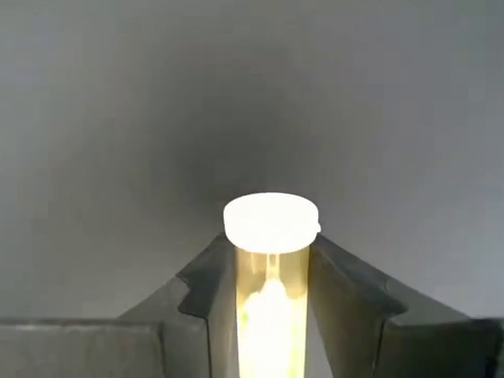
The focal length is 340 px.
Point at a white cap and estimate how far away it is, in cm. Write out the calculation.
Position in the image: (271, 219)
Edge pixels: (224, 223), (317, 223)
Size in the image = 317 - 224 = 93 px
Actual size ≈ 2.5 cm
Depth = focal length · actual size / size in the image = 340 · 2.5 / 93 = 9.1 cm
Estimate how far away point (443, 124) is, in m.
0.12
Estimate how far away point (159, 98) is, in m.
0.10
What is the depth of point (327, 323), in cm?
8.3
